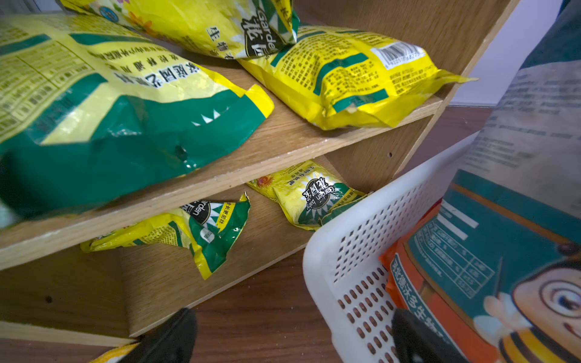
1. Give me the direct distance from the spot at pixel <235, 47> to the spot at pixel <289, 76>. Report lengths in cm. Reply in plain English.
The 3D distance between the spot at pixel <235, 47> and the spot at pixel <289, 76> comes to 4.4 cm.
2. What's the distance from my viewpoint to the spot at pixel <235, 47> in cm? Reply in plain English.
In camera coordinates, the spot at pixel <235, 47> has a depth of 13.7 cm.
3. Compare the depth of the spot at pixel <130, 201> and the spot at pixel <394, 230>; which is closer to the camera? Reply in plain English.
Depth-wise, of the spot at pixel <130, 201> and the spot at pixel <394, 230>, the nearer is the spot at pixel <130, 201>.
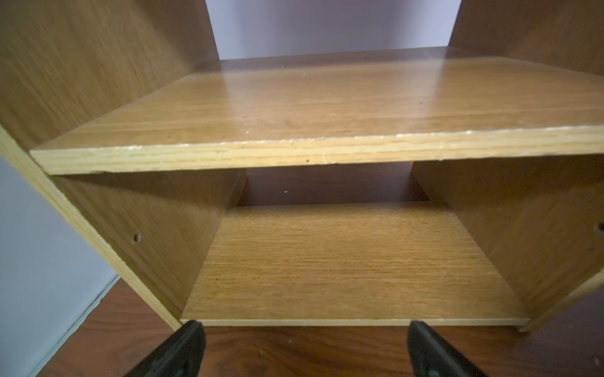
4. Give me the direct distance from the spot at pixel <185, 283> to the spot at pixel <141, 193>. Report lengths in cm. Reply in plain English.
The 3D distance between the spot at pixel <185, 283> and the spot at pixel <141, 193> comes to 9.0 cm.
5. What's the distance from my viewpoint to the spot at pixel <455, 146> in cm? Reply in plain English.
In camera coordinates, the spot at pixel <455, 146> has a depth of 8.3 cm.
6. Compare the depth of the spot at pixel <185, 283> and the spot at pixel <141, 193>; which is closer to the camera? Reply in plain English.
Depth-wise, of the spot at pixel <185, 283> and the spot at pixel <141, 193>, the nearer is the spot at pixel <141, 193>.
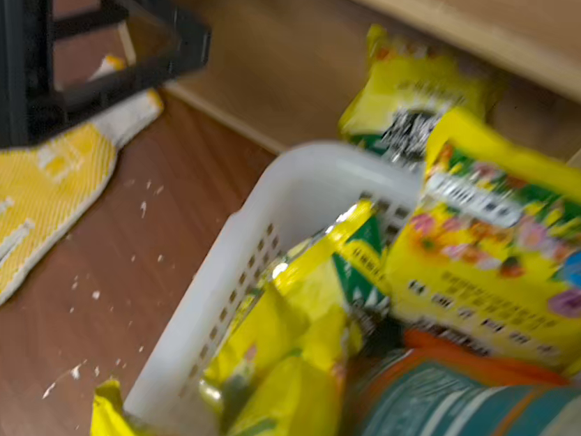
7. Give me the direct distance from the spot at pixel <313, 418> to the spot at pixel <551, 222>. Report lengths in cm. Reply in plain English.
The 3D distance between the spot at pixel <313, 418> and the spot at pixel <551, 222> comes to 12.1 cm.
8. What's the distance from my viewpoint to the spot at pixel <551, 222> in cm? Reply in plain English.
In camera coordinates, the spot at pixel <551, 222> has a depth of 20.6 cm.
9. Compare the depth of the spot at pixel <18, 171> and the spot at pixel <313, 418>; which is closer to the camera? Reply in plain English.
Depth-wise, of the spot at pixel <18, 171> and the spot at pixel <313, 418>, the nearer is the spot at pixel <313, 418>.
